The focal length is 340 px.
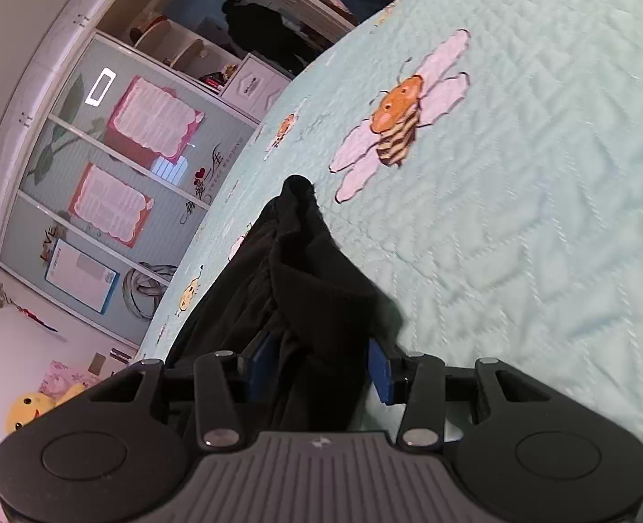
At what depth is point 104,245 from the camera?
222.4 centimetres

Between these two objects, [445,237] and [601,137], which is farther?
[445,237]

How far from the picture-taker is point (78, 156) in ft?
6.41

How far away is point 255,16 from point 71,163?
1.93 m

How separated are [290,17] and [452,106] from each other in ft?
10.54

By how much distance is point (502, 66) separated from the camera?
6.68 inches

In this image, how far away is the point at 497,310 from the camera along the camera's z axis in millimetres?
111

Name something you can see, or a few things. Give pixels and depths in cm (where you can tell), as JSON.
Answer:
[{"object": "black garment", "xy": [313, 280]}, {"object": "yellow plush", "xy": [27, 411]}, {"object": "bedspread", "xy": [548, 234], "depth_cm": 10.5}]

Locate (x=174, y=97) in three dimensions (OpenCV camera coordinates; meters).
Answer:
(-1.030, -1.141, 2.015)

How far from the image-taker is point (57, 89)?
168.8cm

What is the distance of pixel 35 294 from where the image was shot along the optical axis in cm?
210.7

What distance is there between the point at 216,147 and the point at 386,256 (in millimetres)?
2324

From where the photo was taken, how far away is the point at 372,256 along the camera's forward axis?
0.20m

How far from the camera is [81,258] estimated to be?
2.19 m

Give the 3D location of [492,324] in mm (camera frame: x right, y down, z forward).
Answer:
(62, 23, 111)

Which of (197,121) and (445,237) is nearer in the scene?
(445,237)

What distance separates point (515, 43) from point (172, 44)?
2.90 meters

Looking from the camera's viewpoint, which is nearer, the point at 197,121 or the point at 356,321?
the point at 356,321
